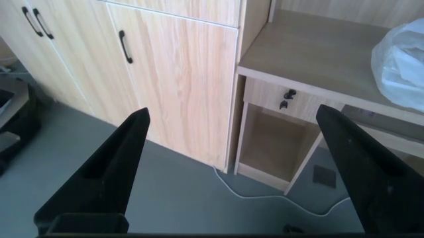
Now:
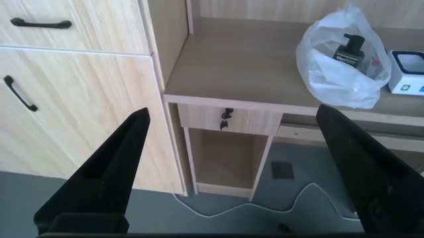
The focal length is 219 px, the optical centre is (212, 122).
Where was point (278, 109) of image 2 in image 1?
[341, 99]
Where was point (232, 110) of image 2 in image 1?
[295, 93]
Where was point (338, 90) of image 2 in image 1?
[412, 91]
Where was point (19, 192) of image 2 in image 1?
[94, 133]
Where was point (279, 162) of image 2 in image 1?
[322, 168]
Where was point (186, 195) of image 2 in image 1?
[225, 172]
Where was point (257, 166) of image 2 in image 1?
[302, 159]
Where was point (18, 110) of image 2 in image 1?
[118, 60]
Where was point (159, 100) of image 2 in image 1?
[232, 71]
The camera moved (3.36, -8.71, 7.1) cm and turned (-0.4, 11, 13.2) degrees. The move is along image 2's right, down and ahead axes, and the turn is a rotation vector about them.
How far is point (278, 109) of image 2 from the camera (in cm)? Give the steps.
Same point in image 1: (341, 99)
Lens distortion: small
With the camera's turn undone = (341, 99) rotated by (0.4, -11, -13.2) degrees = (282, 78)
Shift in y = 78 - 109 = -31 px
Pixels from centre = 78 - 122 = -44 px
Depth = (focal length * move down - pixels from centre * move ahead) / shift = (219 * (-8.71) - (-44) * 7.1) / (-31) = (-1907.49 - (-312.4)) / (-31) = -1595.09 / (-31) = 51.5 cm
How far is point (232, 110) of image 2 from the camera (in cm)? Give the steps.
Same point in image 1: (295, 93)
Lens distortion: small
With the camera's turn undone = (295, 93) rotated by (0.4, -11, -13.2) degrees = (242, 80)
Shift in y = 80 - 110 = -30 px
Pixels from centre = 80 - 122 = -42 px
Depth = (focal length * move down - pixels from centre * move ahead) / shift = (219 * (-8.71) - (-42) * 7.1) / (-30) = (-1907.49 - (-298.2)) / (-30) = -1609.29 / (-30) = 53.6 cm
